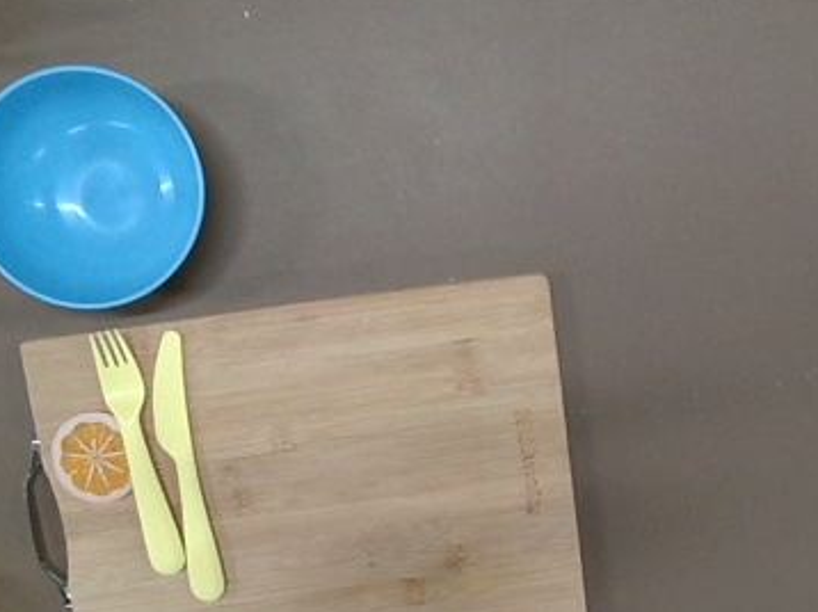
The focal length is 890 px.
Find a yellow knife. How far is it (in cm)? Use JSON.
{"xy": [170, 384], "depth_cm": 54.9}
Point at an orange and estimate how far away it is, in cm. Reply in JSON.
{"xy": [92, 473], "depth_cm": 55.4}
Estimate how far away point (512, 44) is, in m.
0.546
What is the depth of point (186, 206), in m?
0.524
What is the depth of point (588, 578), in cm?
59.2
